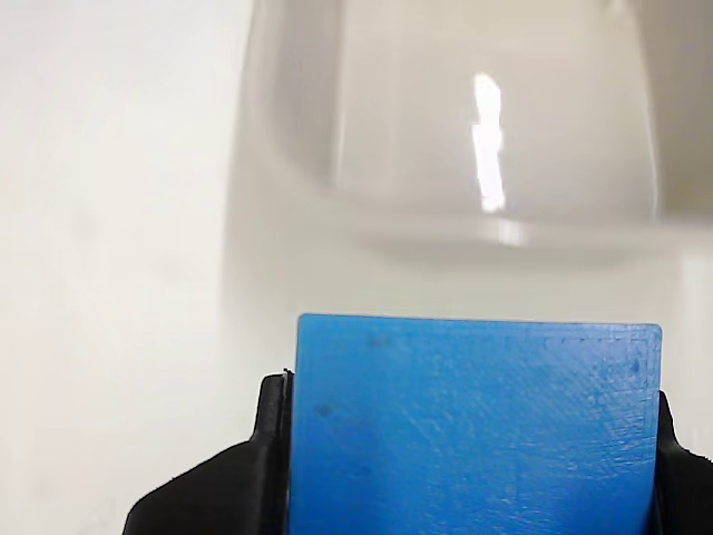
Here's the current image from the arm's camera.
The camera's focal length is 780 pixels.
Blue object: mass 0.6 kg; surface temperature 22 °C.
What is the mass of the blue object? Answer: 0.6 kg
what is distance of the spot at pixel x=295, y=94 to the camera
Say it as you would aloud. Answer: thirty-four centimetres
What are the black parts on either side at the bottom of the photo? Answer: They appear to be the jaws of a gripper.
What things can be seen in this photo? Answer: A blue block held between black gripper jaws and a pale, open container on a white surface.
camera to the bin at x=491, y=123 distance pls
Say it as you would aloud. Answer: thirty-four centimetres
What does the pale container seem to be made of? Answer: It seems to be made of smooth, shiny plastic.
Could you work out the distance between the bin at x=491, y=123 and the spot at pixel x=394, y=98? Say it as you would aloud. Answer: five centimetres
